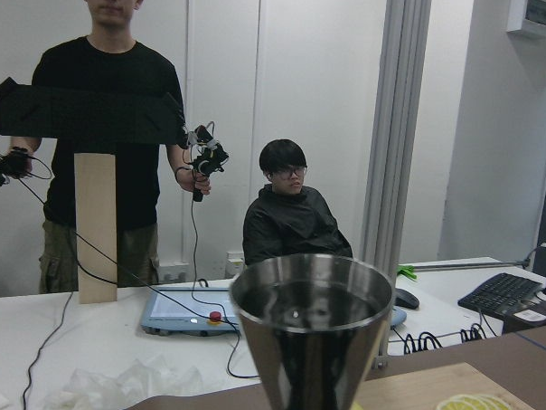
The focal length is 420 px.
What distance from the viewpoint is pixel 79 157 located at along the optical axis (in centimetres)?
103.7

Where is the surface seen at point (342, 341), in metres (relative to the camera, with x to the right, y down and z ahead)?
(0.030, 0.058, 0.179)

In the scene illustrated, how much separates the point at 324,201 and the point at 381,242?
139.1 cm

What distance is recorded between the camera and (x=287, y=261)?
243mm

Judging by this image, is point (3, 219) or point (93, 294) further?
point (3, 219)

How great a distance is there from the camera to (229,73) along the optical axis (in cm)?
246.2

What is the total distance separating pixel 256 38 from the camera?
249.3 centimetres

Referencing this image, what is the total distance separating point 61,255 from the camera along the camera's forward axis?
1.405 metres

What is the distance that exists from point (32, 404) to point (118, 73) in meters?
1.036

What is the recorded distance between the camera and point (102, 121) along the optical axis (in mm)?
1038

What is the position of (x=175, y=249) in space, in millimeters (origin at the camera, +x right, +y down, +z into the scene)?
(-583, 266, 2526)

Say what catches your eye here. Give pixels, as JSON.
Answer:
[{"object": "jigger", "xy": [312, 328]}]

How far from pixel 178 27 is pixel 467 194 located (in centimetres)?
192.2

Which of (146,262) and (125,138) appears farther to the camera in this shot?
(146,262)

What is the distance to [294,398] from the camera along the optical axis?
0.612 feet

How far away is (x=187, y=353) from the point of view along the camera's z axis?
2.971ft

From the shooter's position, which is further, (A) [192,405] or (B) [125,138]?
(B) [125,138]

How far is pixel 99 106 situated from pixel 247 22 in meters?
1.669
